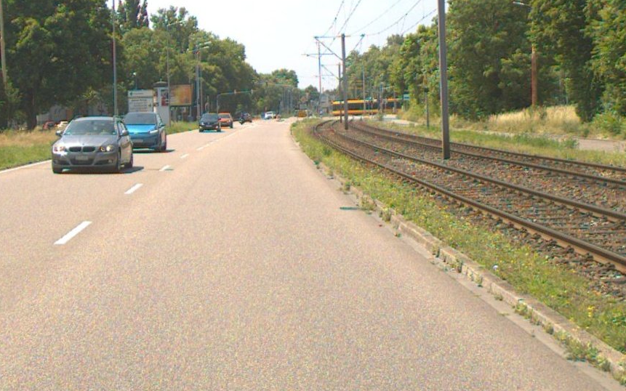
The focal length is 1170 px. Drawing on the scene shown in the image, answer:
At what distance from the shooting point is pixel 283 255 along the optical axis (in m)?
12.7

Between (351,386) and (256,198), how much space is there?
1464cm

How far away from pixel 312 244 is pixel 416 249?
126 centimetres

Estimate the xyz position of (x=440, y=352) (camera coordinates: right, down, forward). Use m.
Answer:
(0.81, 0.95, 7.66)

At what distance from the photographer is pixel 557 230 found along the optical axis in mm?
14364

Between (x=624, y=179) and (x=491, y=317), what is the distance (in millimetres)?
14521

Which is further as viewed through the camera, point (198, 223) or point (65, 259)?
point (198, 223)

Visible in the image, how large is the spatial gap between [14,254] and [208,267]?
2.27 metres

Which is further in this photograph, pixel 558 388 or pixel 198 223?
pixel 198 223

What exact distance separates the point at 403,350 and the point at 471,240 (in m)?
5.55

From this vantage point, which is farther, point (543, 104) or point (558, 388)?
point (543, 104)

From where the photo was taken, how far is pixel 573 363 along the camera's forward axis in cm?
735

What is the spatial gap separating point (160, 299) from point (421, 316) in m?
2.16

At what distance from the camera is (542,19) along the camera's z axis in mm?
63201

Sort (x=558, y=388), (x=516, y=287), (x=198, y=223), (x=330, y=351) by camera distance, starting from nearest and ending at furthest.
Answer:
1. (x=558, y=388)
2. (x=330, y=351)
3. (x=516, y=287)
4. (x=198, y=223)

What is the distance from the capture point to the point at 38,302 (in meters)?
9.43

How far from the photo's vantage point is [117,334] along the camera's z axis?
807cm

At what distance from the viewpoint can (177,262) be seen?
1200 centimetres

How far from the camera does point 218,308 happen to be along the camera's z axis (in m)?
9.16

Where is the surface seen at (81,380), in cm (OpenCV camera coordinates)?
(-132, 100, 669)

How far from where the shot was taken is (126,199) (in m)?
20.2

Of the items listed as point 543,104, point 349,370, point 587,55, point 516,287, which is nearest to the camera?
point 349,370

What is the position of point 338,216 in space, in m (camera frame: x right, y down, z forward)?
(0.38, 0.29, 17.82)
